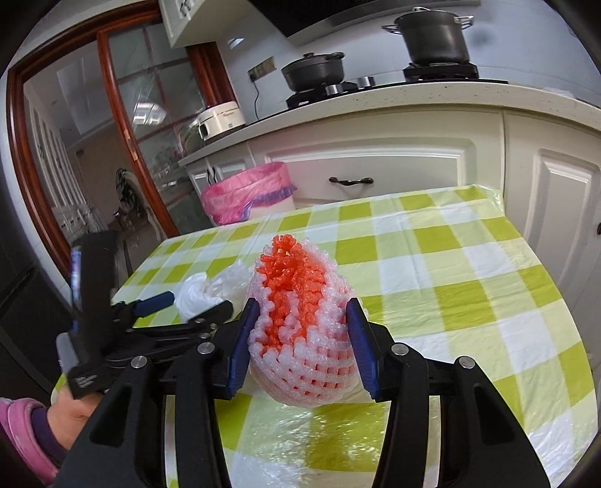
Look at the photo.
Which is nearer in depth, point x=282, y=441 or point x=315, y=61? Point x=282, y=441
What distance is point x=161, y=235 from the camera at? 103.3 in
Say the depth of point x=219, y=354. 3.0 in
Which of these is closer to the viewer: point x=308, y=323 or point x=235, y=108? Point x=308, y=323
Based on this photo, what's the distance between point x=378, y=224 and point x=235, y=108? 51.6 in
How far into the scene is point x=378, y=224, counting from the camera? 13.5 in
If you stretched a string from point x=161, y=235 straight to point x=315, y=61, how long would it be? 110.6 in
